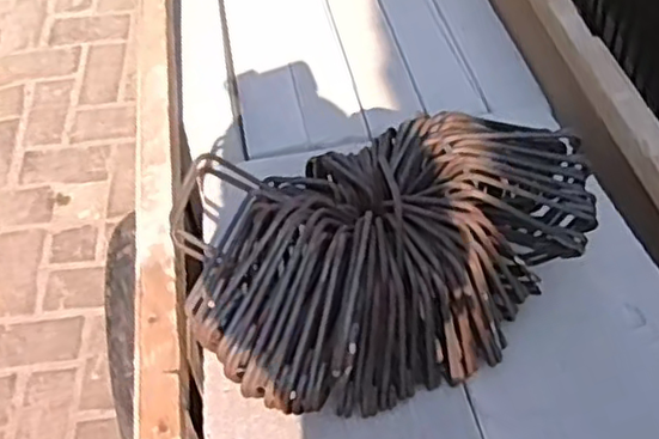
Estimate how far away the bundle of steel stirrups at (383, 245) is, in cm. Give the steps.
Endpoints: (172, 226), (597, 226)
Physical span ≈ 32.2 cm
Span in the image = 597 - 172 = 425 px
Focal length ≈ 770 px
Depth = focal length · physical span / span in the image = 770 · 32.2 / 425 = 58.3 cm
